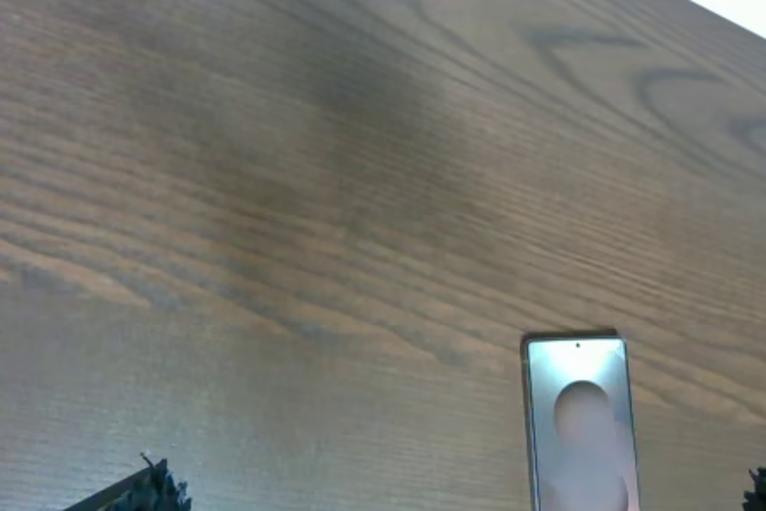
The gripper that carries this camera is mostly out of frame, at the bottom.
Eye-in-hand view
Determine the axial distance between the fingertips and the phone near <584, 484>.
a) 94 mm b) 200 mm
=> b
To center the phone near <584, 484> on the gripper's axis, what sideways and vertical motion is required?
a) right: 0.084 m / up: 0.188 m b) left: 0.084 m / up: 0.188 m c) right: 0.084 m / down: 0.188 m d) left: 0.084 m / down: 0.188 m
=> c
